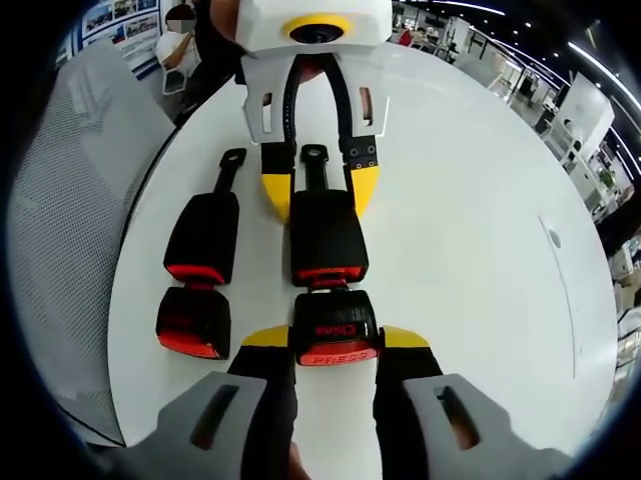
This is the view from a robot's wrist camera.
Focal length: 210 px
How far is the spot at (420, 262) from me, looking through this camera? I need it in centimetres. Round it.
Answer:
About 17 centimeters
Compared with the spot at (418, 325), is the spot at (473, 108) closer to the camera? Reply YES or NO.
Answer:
NO
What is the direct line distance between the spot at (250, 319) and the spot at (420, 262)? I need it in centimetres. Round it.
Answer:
About 15 centimeters
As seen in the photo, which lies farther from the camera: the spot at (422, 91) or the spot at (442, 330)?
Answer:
The spot at (422, 91)
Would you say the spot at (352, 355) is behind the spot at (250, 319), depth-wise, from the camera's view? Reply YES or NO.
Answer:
NO
